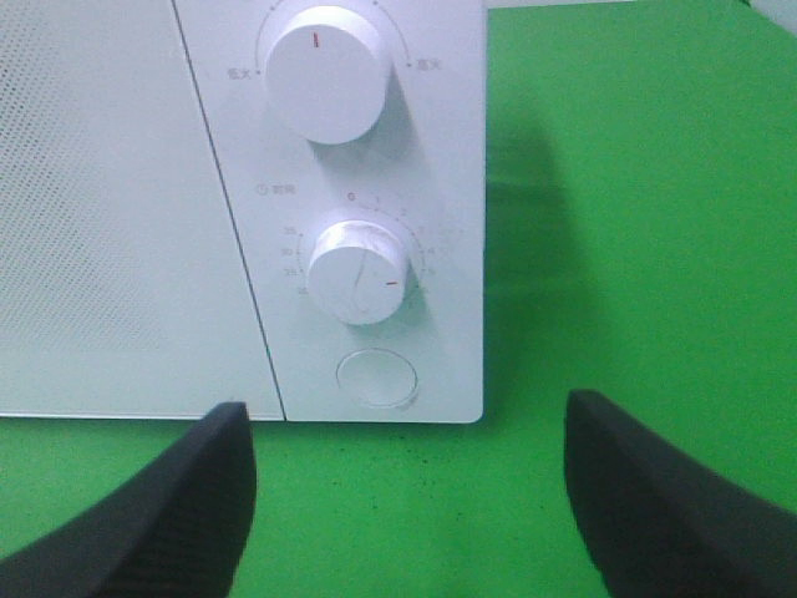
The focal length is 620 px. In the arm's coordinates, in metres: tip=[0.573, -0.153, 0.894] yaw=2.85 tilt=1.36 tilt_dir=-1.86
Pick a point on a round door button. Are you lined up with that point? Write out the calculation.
Round door button: at (376, 378)
Where the gripper would land, going straight down: below the picture
Offset right in the picture ≈ -0.006 m
Offset up in the picture ≈ 0.121 m
Picture right, in the arm's axes = (cos(yaw), sin(yaw)) = (cos(2.85), sin(2.85)) = (-0.958, 0.287)
Picture up, in the arm's axes = (-sin(yaw), cos(yaw)) = (-0.287, -0.958)
Move = offset right * picture right + offset up * picture up = -0.006 * (-0.958, 0.287) + 0.121 * (-0.287, -0.958) = (-0.029, -0.118) m
New position = tip + move = (0.573, -0.153) + (-0.029, -0.118) = (0.544, -0.271) m
Length of the move = sqrt((-0.029)^2 + (-0.118)^2) = 0.122 m
Lined up (within 0.02 m)? 0.122 >= 0.02, so no
